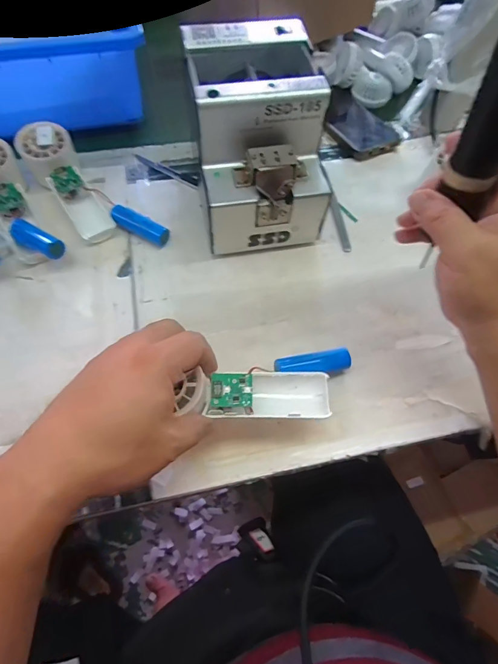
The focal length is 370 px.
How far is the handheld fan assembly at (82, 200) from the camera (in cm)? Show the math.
Opposite edges: (32, 123), (160, 247)
Physical span ≈ 20.3 cm
Span in the image = √((160 - 32)² + (247 - 123)²) = 178 px
Distance = focal length × physical span / span in the image = 370 × 20.3 / 178 = 42.2 cm
